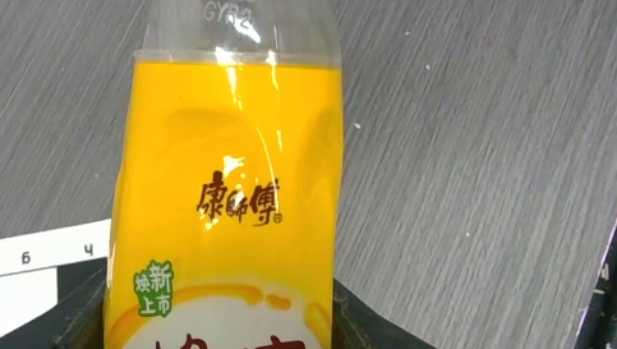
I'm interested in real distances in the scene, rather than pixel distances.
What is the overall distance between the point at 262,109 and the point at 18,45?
31.2 centimetres

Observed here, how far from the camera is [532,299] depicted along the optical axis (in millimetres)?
264

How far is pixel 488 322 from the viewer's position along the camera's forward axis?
0.261 metres

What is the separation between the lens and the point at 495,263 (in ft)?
0.888

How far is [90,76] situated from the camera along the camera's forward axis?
0.323 meters

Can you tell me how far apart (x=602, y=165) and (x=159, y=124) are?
253 mm

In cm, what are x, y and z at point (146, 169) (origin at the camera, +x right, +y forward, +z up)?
(-2.8, 9.1, 0.1)

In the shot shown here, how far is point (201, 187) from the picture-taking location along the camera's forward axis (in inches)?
3.50

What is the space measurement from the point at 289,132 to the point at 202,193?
0.057 feet

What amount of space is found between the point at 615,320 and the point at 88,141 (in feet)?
0.911

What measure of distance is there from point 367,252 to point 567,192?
9.8cm

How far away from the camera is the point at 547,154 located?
0.289 metres

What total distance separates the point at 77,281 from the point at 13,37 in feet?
0.566

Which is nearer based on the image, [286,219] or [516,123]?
[286,219]

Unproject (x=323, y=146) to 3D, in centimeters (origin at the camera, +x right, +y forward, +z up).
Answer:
(0.2, 9.5, 0.5)

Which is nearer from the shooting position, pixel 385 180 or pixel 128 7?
pixel 385 180

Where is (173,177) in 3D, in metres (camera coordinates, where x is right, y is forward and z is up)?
(-0.022, 0.089, 0.000)

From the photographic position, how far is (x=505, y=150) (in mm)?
291

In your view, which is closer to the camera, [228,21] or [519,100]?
[228,21]

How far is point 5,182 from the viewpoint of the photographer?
0.988 ft

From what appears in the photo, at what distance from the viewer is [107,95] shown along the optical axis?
1.042 ft

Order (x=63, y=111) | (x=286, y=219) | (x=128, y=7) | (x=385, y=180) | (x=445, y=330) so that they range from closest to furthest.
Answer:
(x=286, y=219) < (x=445, y=330) < (x=385, y=180) < (x=63, y=111) < (x=128, y=7)

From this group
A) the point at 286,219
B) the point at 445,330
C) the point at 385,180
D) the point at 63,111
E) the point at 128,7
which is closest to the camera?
the point at 286,219
